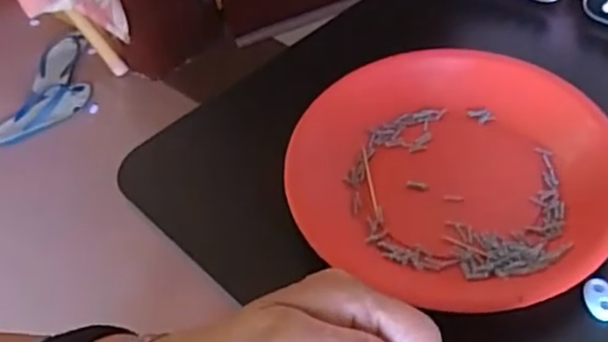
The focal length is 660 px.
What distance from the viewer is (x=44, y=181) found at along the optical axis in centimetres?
160.7

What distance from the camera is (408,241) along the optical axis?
0.38 m

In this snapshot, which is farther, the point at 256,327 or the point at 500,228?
the point at 500,228

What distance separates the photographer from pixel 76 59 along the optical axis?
1756 millimetres

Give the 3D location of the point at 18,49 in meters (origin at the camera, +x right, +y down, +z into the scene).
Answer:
(-0.815, -0.355, 1.985)

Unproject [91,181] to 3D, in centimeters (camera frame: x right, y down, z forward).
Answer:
(-48.9, 2.0, 161.4)

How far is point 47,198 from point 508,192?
138.6 cm

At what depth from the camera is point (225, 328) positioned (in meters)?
0.25

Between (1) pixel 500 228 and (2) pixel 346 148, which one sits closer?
(1) pixel 500 228

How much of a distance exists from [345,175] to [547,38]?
236 mm

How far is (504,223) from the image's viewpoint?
0.38 m

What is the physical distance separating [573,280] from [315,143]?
0.571 feet

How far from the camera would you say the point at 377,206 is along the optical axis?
39.9 cm

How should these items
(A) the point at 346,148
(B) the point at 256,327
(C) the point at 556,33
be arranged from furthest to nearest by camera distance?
(C) the point at 556,33 > (A) the point at 346,148 > (B) the point at 256,327

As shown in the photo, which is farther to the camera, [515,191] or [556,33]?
[556,33]

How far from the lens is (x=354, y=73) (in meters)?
0.45

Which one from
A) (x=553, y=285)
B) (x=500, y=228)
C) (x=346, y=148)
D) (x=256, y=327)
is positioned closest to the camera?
(x=256, y=327)

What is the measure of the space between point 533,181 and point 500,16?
0.662 ft

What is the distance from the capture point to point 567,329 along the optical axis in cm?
34.9

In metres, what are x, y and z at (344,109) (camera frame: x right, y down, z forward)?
(0.027, -0.041, 0.437)

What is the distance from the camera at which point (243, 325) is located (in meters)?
0.24

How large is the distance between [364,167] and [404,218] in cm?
4.9
